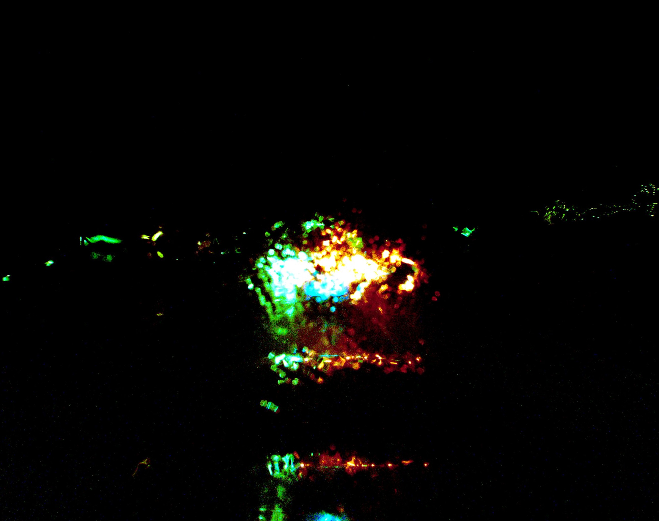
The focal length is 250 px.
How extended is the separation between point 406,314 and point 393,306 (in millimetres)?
1072

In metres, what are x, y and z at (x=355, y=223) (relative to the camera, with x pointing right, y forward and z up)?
(4.43, 52.04, 7.27)

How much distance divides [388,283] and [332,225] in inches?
1619

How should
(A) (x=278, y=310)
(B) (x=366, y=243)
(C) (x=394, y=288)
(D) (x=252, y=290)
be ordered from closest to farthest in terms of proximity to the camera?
(A) (x=278, y=310)
(C) (x=394, y=288)
(D) (x=252, y=290)
(B) (x=366, y=243)

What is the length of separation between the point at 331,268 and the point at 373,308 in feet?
5.90

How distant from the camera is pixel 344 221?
52.1m

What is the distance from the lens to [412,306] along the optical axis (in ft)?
26.0

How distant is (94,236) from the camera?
25.4 meters

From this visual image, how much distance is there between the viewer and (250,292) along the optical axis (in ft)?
39.2

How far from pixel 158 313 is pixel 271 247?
4872cm

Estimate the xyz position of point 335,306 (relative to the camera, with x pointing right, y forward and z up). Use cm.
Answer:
(6, 781, -147)

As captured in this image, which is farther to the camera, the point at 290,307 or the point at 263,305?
the point at 263,305

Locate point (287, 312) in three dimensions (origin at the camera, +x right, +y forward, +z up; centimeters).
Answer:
(-147, 785, -166)

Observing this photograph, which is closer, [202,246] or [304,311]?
[304,311]

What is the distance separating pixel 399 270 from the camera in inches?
468

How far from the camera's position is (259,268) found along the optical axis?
32148 mm

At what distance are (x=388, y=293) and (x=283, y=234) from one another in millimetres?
9284

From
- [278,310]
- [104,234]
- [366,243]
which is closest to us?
[278,310]

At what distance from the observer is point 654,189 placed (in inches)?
518

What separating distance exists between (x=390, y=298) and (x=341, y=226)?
43.4m

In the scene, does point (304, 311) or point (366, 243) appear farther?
point (366, 243)

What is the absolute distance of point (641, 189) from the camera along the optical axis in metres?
13.7

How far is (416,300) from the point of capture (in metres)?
9.06
